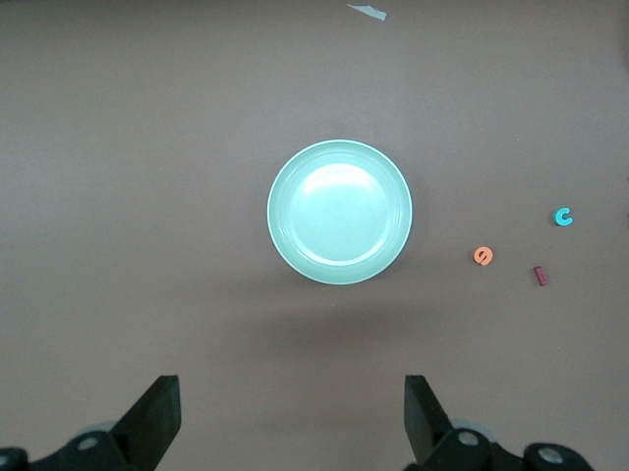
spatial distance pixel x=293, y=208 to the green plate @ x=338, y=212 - 0.064 m
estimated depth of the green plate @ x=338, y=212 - 0.539 m
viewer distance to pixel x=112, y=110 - 0.540 m
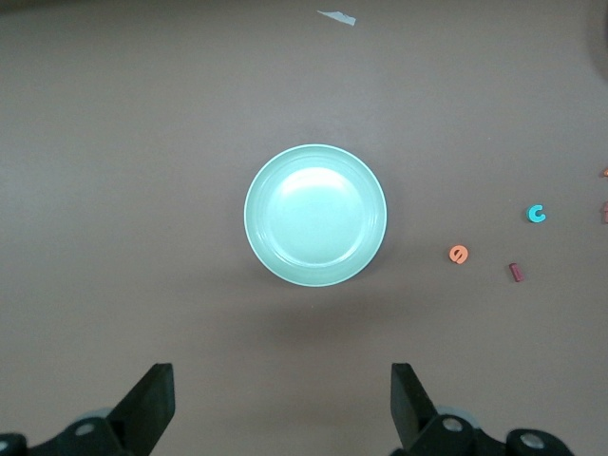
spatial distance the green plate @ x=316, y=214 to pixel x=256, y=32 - 0.267 m
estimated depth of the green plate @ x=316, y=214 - 0.529 m
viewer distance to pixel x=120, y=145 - 0.533 m
